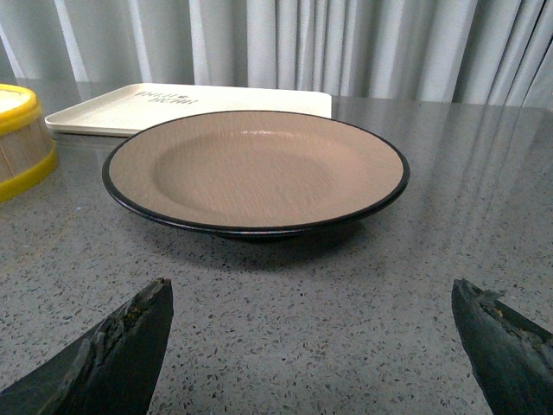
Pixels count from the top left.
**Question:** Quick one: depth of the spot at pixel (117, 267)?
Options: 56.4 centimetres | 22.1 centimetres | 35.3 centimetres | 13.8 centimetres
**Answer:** 22.1 centimetres

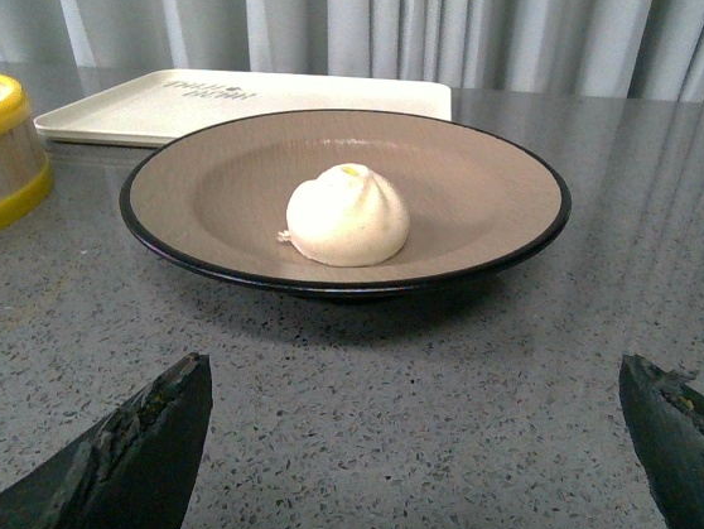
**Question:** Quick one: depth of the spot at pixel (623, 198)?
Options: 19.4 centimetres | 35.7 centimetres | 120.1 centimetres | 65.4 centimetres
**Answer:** 35.7 centimetres

